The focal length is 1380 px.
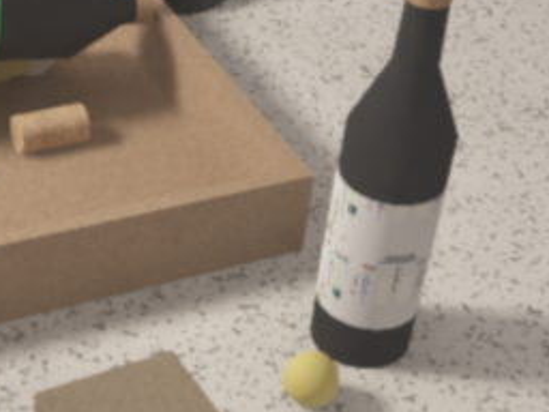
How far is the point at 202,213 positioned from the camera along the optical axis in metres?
1.051

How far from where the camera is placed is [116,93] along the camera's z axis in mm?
1283

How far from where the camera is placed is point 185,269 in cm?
107.7

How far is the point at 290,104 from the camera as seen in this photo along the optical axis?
4.278 ft

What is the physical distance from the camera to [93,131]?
4.030 ft

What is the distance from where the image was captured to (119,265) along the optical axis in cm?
104.1

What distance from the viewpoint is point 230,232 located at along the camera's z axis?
3.534 feet
